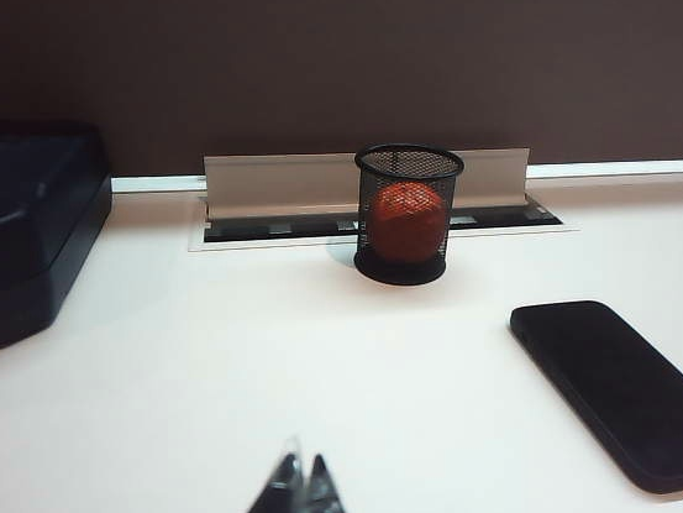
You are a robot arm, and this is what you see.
3D distance between the surface at (83,258) and the surface at (544,122) (cm) = 52
camera proximity the surface at (526,166) vs the surface at (167,428) = surface at (167,428)
nearest to cam (the surface at (426,425)|the surface at (83,258)) = surface at (426,425)
